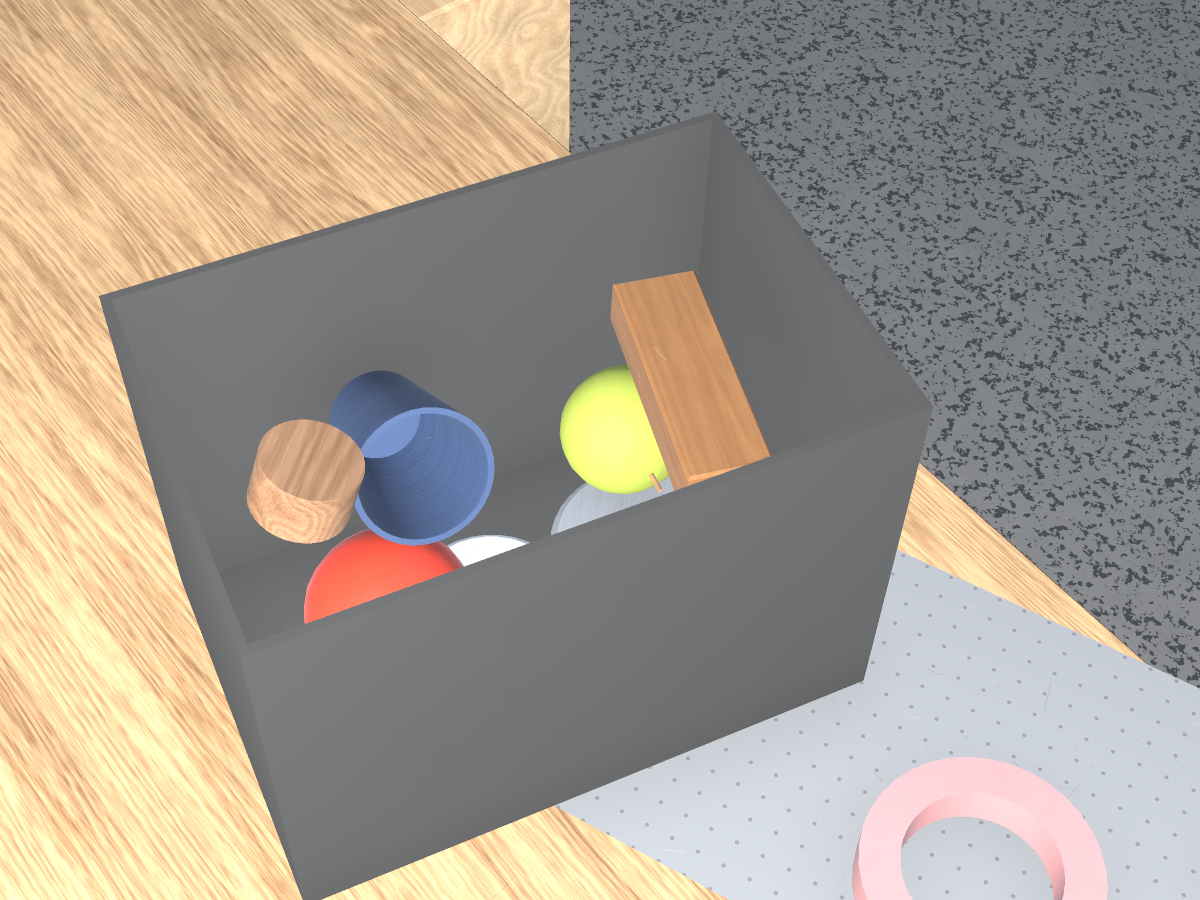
Could you estimate how far the cylinder at <305, 481> is from the camera? Roughly is fine. Spell it out.
Answer: Thirty-one inches.
How much is the distance from the block at <685, 378> to the cup at <413, 459>? Roughly is fine. Spell it out.
Answer: Six inches.
the depth at the spot at pixel <673, 335>? Roughly is fine. Spell it out.
Answer: Thirty-three inches.
From where the camera is, is the spot at pixel <97, 756> the more distant one compared to the spot at pixel <460, 26>?
Answer: No.
